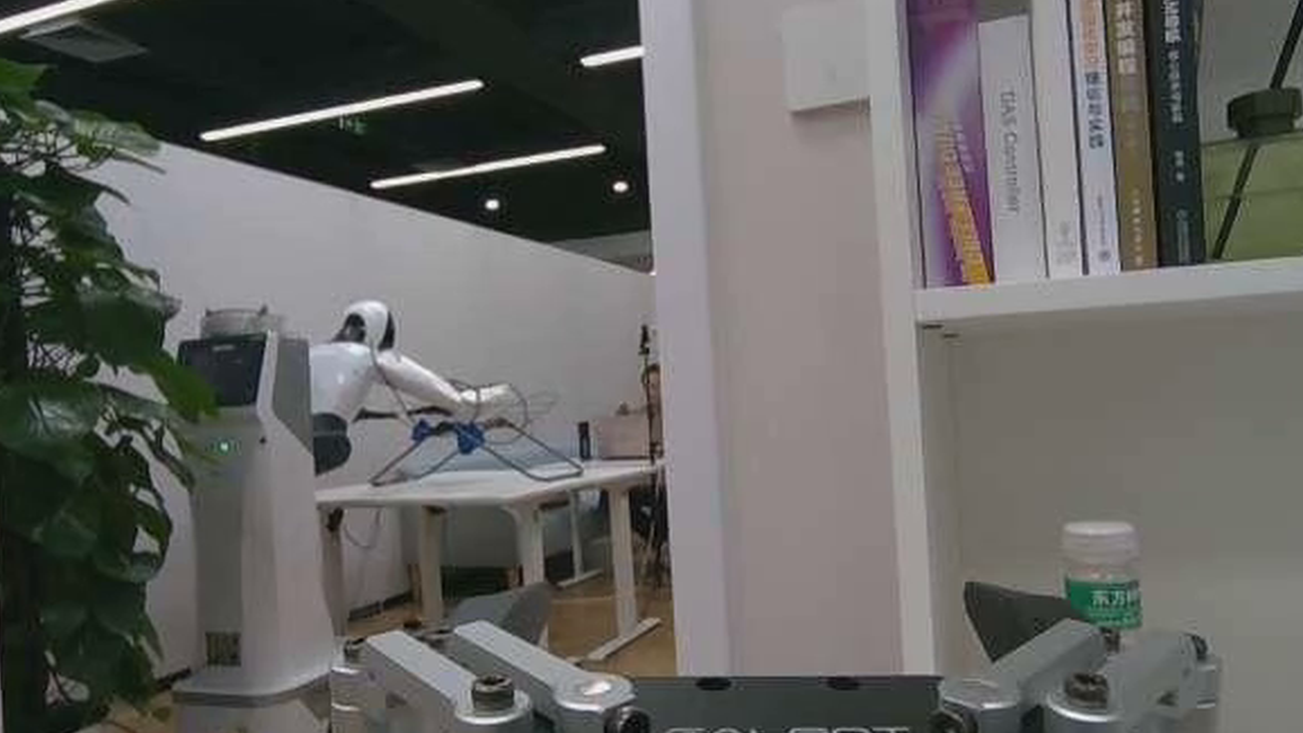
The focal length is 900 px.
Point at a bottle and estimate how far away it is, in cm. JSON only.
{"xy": [1098, 551], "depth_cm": 49.5}
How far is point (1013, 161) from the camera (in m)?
0.542
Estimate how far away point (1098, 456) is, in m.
0.695
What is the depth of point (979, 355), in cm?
72.0
